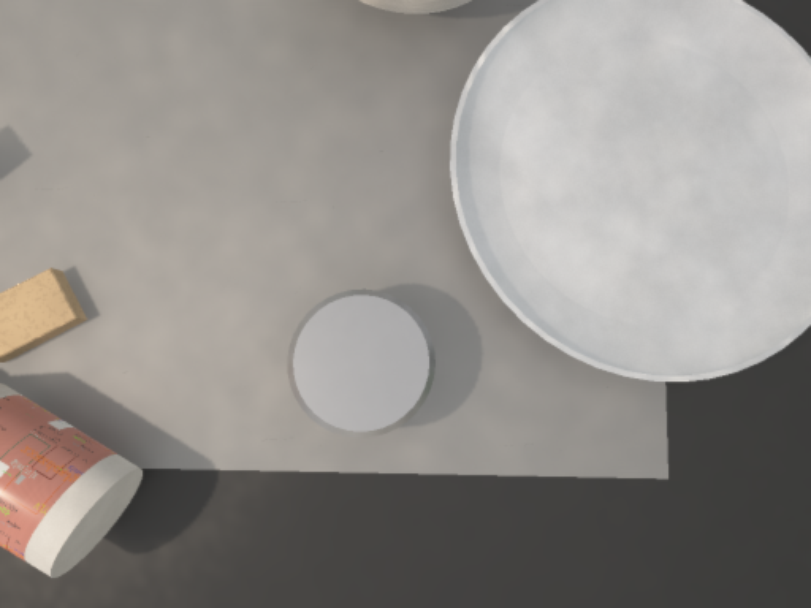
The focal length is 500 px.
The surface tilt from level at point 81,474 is 50°.
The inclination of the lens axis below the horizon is 82°.
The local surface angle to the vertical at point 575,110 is 90°.
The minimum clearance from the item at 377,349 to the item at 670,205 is 49 millimetres.
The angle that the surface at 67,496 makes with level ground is 29°.
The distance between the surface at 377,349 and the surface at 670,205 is 223 millimetres.
